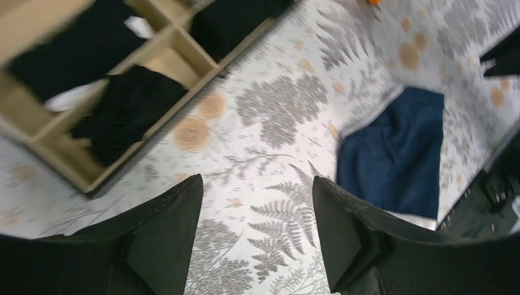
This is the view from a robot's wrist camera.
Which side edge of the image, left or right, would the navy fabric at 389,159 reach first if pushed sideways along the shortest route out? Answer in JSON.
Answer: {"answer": "right"}
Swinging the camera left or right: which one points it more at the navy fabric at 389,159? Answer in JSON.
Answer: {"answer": "right"}
